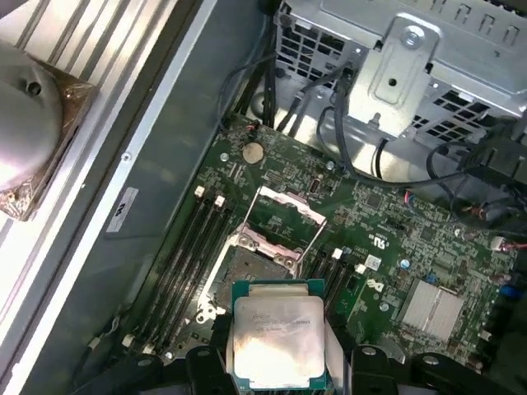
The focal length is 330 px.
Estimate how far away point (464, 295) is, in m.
0.299
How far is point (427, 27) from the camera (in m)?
0.233
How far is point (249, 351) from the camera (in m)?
0.153
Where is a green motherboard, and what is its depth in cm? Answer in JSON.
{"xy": [401, 271], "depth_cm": 29.8}
